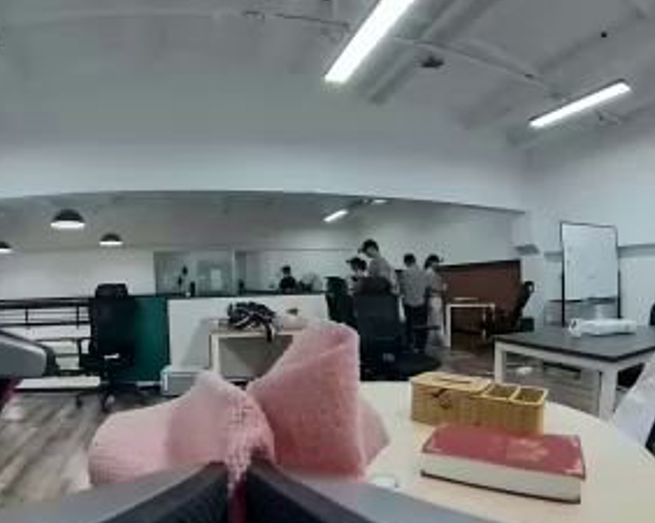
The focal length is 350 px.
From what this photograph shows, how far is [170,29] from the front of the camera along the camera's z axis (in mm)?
2945

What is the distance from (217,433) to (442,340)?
20.071 feet

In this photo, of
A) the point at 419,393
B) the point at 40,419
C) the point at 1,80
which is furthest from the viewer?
the point at 1,80

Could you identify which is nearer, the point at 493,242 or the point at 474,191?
the point at 474,191

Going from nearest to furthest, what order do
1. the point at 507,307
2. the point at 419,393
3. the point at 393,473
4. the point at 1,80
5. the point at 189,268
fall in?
1. the point at 393,473
2. the point at 419,393
3. the point at 1,80
4. the point at 189,268
5. the point at 507,307

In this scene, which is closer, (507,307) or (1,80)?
(1,80)

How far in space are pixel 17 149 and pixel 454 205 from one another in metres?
5.613

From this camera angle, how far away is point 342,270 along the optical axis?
5.981m

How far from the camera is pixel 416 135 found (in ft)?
15.522

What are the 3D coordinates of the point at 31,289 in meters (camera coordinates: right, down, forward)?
(-4.302, 0.342, 3.968)

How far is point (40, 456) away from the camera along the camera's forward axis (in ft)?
5.172

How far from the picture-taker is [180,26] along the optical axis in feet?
9.664

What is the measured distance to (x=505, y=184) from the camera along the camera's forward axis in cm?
536.8

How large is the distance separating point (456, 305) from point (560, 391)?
2.925 meters

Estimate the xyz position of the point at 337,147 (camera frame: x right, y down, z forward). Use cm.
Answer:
(15.2, -137.9, 424.3)

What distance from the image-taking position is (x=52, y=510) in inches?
1.99

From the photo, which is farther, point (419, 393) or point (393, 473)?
point (419, 393)

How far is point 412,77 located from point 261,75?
1.780 metres

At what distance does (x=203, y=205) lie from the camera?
5.129 m

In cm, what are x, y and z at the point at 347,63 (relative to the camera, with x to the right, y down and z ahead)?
(20.7, -159.5, 271.7)

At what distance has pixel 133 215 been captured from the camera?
183.84 inches

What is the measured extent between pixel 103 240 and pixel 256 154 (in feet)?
8.829

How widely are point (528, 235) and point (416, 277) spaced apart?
1999 mm
